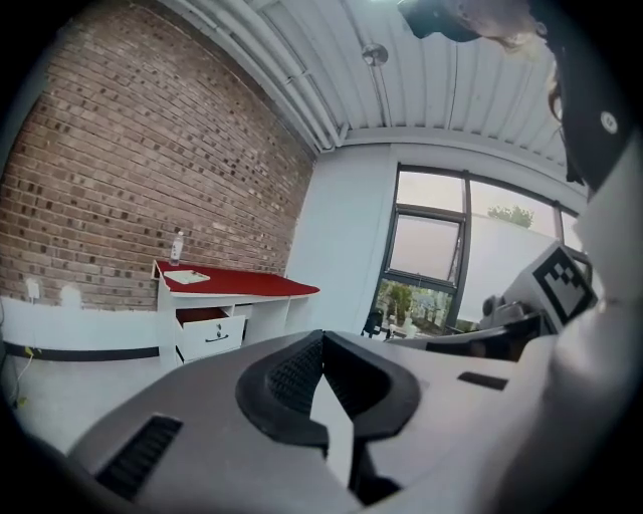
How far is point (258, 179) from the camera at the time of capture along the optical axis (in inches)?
53.53

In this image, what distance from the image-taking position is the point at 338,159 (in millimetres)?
1974

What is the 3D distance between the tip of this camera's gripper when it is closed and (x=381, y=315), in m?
1.724

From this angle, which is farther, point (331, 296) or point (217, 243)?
point (331, 296)

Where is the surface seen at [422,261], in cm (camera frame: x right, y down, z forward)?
(121.8, 6.4, 160.3)

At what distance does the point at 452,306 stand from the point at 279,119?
285.0cm

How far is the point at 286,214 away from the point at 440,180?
81.94 inches

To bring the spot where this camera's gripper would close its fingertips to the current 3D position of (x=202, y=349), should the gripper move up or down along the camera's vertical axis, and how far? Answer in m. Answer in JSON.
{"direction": "down", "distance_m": 0.349}

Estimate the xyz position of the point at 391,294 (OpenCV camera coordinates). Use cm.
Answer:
(86.3, 46.6, 170.4)

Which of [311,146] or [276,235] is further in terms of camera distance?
[311,146]

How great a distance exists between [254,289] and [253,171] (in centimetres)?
113.2

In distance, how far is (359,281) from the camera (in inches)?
61.91

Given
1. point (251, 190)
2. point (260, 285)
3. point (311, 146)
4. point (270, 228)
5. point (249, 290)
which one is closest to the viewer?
point (249, 290)

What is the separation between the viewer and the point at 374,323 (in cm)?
152.0

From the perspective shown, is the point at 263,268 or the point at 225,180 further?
the point at 263,268

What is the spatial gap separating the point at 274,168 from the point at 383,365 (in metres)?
1.841

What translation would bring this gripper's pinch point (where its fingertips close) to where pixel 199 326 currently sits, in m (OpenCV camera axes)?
(-0.489, 0.230, 0.371)

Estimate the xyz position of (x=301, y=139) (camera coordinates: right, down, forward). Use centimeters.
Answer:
(-24.0, -157.6, 173.4)

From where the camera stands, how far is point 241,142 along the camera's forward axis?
108.7 cm

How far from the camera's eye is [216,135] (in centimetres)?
87.8

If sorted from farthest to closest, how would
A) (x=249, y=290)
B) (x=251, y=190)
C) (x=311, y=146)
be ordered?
1. (x=311, y=146)
2. (x=251, y=190)
3. (x=249, y=290)

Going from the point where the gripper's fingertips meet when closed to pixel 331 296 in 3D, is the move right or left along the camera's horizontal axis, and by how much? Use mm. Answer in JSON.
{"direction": "right", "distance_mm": 118}

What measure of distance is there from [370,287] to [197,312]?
1.450 meters

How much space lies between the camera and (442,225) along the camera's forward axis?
5.059 feet

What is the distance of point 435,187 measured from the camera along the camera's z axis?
5.240 feet

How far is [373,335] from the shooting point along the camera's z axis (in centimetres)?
146.8

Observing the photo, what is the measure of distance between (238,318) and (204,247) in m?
0.757
